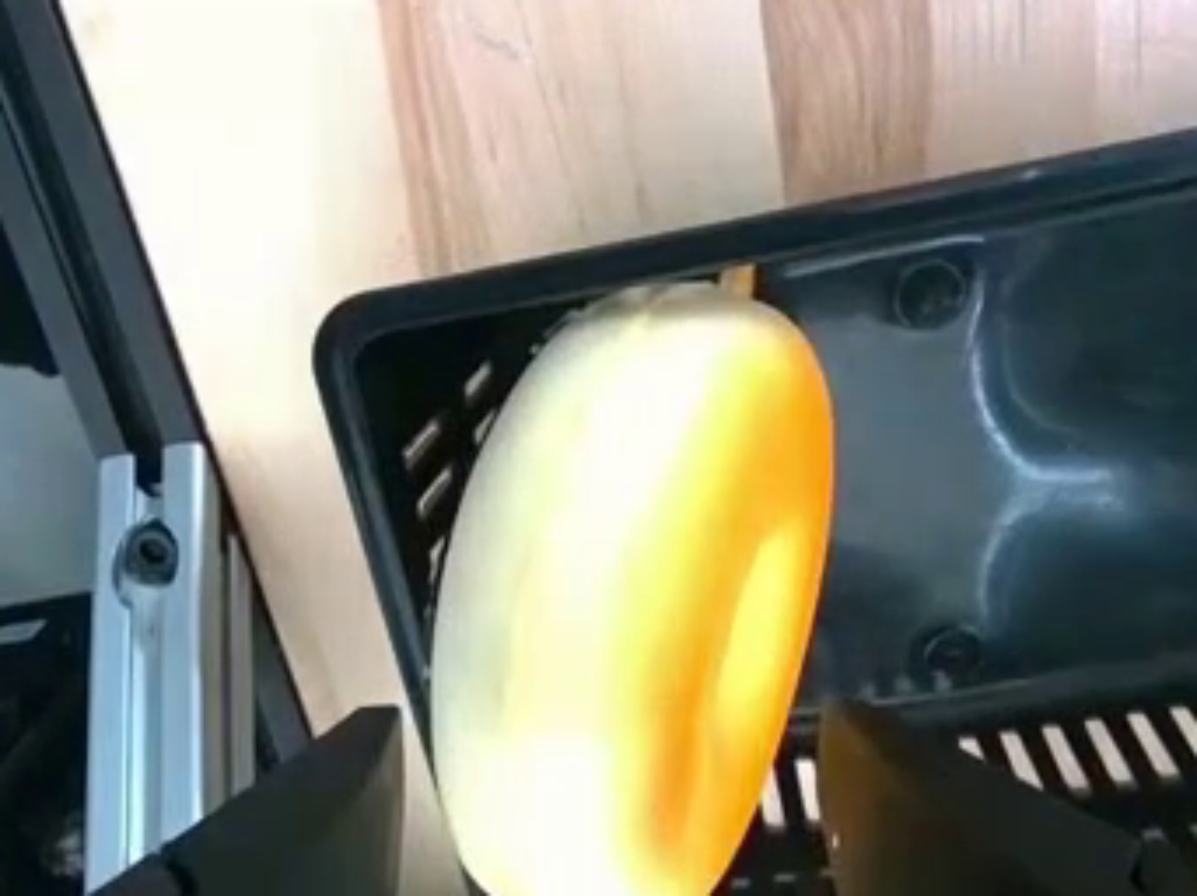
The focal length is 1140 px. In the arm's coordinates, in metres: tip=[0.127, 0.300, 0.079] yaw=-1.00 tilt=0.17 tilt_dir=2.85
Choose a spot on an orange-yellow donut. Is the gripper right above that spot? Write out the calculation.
Orange-yellow donut: pixel (642, 600)
Where the gripper would land: (645, 664)
Error right in the image ≈ -0.001 m
Error up in the image ≈ 0.006 m
Image right, in the arm's axes = (cos(yaw), sin(yaw)) = (cos(-1.00), sin(-1.00)) = (0.540, -0.841)
Image up, in the arm's axes = (-sin(yaw), cos(yaw)) = (0.841, 0.540)
Move = error right · image right + error up · image up = -0.001 · (0.540, -0.841) + 0.006 · (0.841, 0.540) = (0.005, 0.004) m
Target = tip + move = (0.127, 0.300) + (0.005, 0.004) = (0.132, 0.304) m
Length of the move = √(0.005² + 0.004²) = 0.006 m
Lined up (within 0.02 m)? 0.006 < 0.02, so yes
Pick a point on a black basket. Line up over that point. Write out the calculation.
Black basket: pixel (1163, 477)
Where the gripper would land: (645, 664)
Error right in the image ≈ 0.082 m
Error up in the image ≈ -0.002 m
Image right, in the arm's axes = (cos(yaw), sin(yaw)) = (cos(-1.00), sin(-1.00)) = (0.540, -0.841)
Image up, in the arm's axes = (-sin(yaw), cos(yaw)) = (0.841, 0.540)
Move = error right · image right + error up · image up = 0.082 · (0.540, -0.841) + (-0.002) · (0.841, 0.540) = (0.043, -0.070) m
Target = tip + move = (0.127, 0.300) + (0.043, -0.070) = (0.170, 0.230) m
Length of the move = √(0.043² + (-0.070)²) = 0.082 m
Already lined up (within 0.02 m)? 0.082 ≥ 0.02, so no
